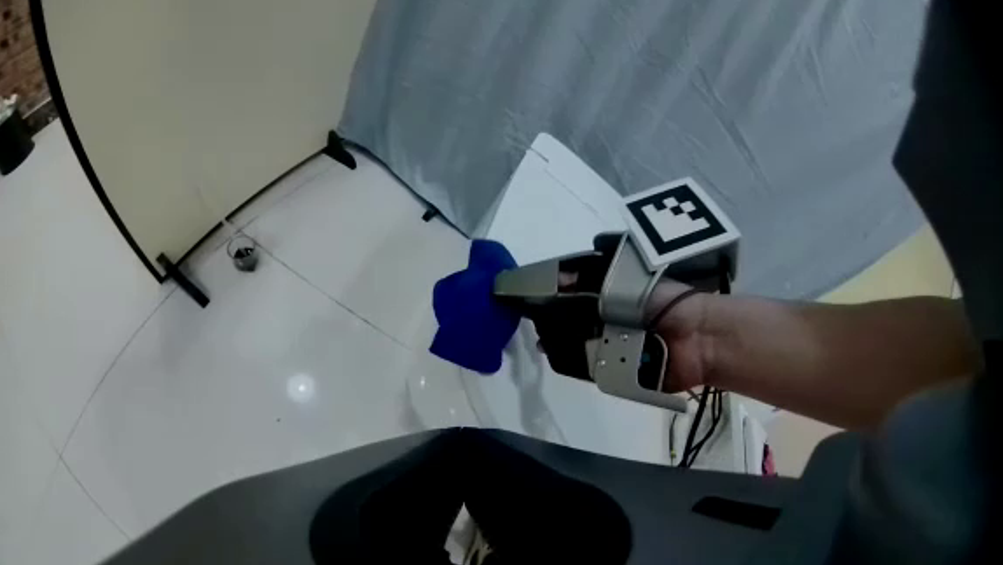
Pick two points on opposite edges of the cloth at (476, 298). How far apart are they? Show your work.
Actual span ~ 13.5 cm
Edges: (474, 369), (478, 240)
Span in the image = sqrt((478 - 474)**2 + (369 - 240)**2) = 129 px
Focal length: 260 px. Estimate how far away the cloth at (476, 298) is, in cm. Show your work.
Depth = focal length * actual span / span in the image = 260 * 13.5 / 129 = 27.2 cm
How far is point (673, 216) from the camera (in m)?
0.152
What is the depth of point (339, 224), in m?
0.770
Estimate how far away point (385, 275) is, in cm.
76.6
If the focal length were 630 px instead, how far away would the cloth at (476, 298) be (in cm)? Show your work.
Depth = focal length * actual span / span in the image = 630 * 13.5 / 129 = 65.9 cm
